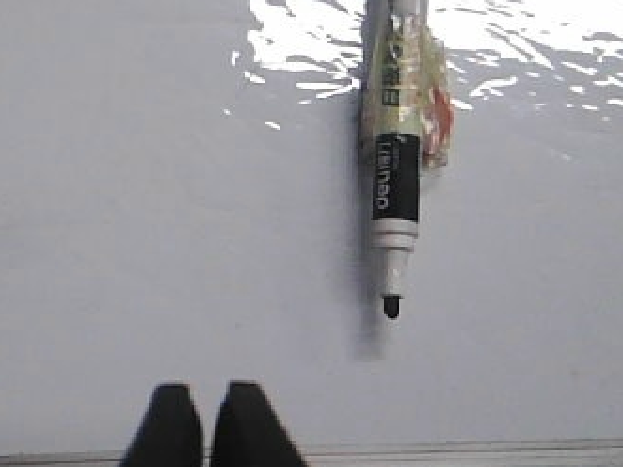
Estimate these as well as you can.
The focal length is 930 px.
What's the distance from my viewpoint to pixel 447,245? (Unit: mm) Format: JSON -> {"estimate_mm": 312}
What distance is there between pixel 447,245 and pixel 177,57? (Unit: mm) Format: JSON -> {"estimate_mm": 112}
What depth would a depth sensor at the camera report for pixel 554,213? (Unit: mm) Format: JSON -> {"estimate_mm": 319}
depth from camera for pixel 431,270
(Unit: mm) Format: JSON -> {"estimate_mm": 309}
